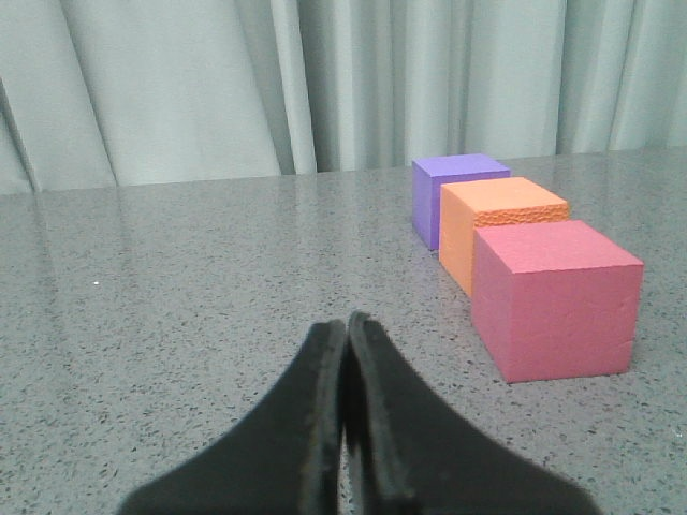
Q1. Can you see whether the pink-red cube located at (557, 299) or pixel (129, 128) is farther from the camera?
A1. pixel (129, 128)

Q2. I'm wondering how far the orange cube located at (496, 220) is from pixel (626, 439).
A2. About 13.5 centimetres apart.

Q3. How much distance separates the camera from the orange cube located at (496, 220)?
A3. Approximately 31.4 centimetres.

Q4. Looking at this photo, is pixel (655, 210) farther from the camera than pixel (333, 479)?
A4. yes

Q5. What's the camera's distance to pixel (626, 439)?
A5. Maybe 21.8 centimetres.

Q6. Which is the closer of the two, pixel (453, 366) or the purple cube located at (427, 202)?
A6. I'd say pixel (453, 366).

